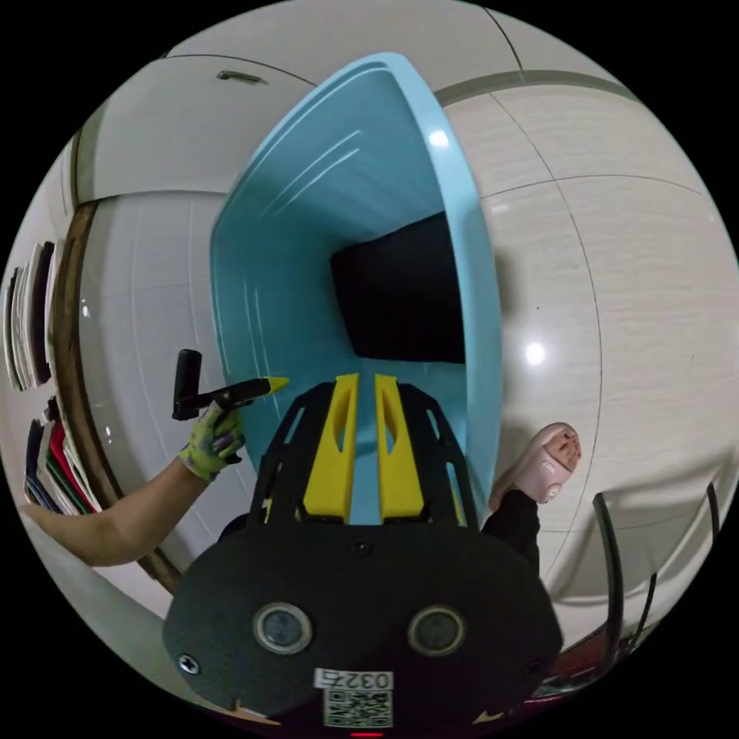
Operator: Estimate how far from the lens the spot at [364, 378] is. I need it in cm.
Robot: roughly 54.2 centimeters
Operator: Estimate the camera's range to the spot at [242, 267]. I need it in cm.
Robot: roughly 32.7 centimeters
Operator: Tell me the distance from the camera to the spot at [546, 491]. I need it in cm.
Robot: roughly 29.1 centimeters
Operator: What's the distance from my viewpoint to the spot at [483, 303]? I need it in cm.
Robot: roughly 7.1 centimeters
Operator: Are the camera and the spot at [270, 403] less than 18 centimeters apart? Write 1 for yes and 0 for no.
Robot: 0
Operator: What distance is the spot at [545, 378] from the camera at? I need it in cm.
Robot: roughly 32.8 centimeters
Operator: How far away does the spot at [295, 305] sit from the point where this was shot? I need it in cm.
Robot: roughly 41.1 centimeters
